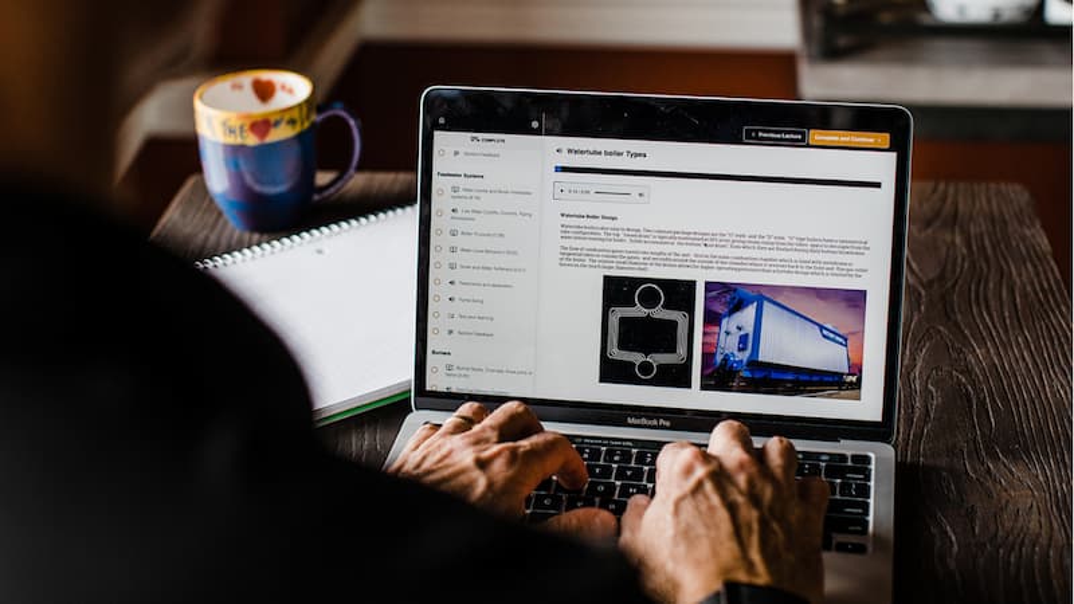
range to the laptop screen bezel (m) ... 1.194
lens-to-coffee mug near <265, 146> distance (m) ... 1.442
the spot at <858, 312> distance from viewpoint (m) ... 1.182
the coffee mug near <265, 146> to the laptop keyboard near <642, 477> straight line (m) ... 0.433
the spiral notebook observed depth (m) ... 1.353
